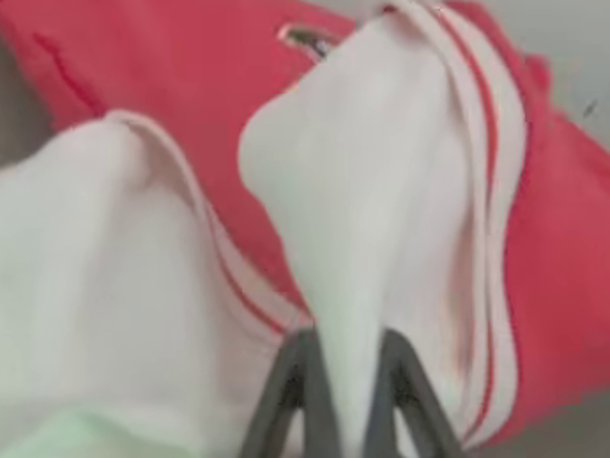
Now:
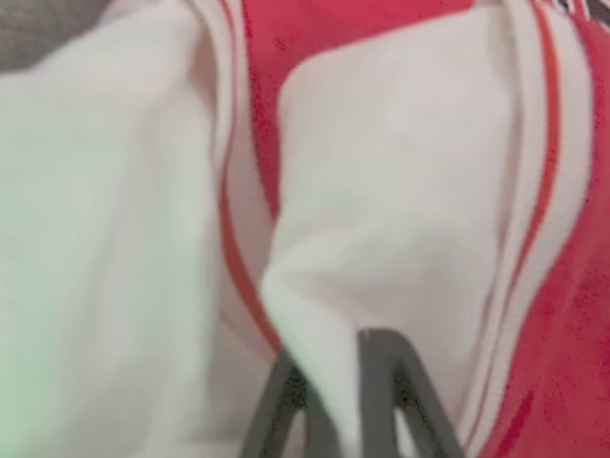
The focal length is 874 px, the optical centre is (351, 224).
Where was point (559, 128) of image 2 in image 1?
moved
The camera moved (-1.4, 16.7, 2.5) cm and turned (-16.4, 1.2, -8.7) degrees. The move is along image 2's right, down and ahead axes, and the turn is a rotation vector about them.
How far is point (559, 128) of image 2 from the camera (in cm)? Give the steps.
Match in image 1: it moved, so can't triangulate
Depth by eye ≈ 11.3 cm
